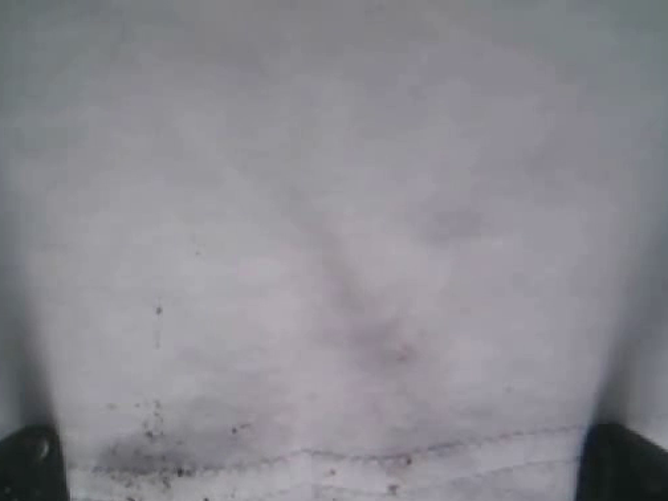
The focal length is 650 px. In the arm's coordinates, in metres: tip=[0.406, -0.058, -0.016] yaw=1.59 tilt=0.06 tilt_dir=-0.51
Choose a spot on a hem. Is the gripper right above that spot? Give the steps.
Hem: pixel (335, 471)
Spot straight below the gripper: (328, 469)
Offset right in the image ≈ 0.001 m
Offset up in the image ≈ 0.000 m
Image right, in the arm's axes = (cos(yaw), sin(yaw)) = (cos(1.59), sin(1.59)) = (-0.019, 1.000)
Image up, in the arm's axes = (-sin(yaw), cos(yaw)) = (-1.000, -0.019)
Move = offset right × image right + offset up × image up = 0.001 × (-0.019, 1.000) + 0.000 × (-1.000, -0.019) = (0.000, 0.001) m
Target = tip + move = (0.406, -0.058) + (0.000, 0.001) = (0.406, -0.057) m
Length of the move = √(0.000² + 0.001²) = 0.001 m
Lined up (within 0.02 m)? 0.001 < 0.02, so yes
